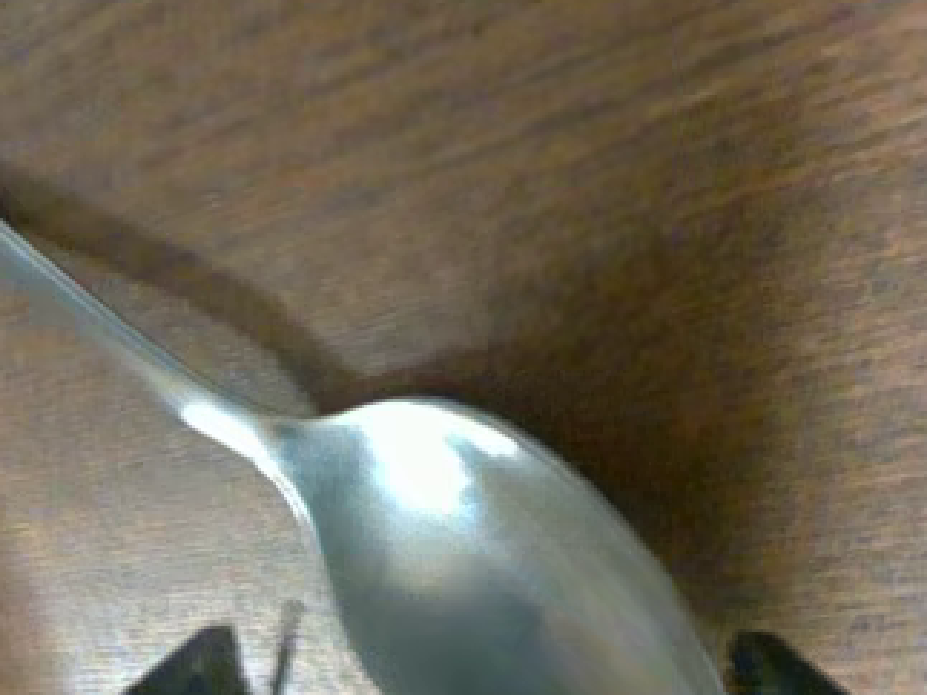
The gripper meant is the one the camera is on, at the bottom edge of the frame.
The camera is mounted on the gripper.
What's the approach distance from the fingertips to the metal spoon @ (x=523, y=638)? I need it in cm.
0.8 cm
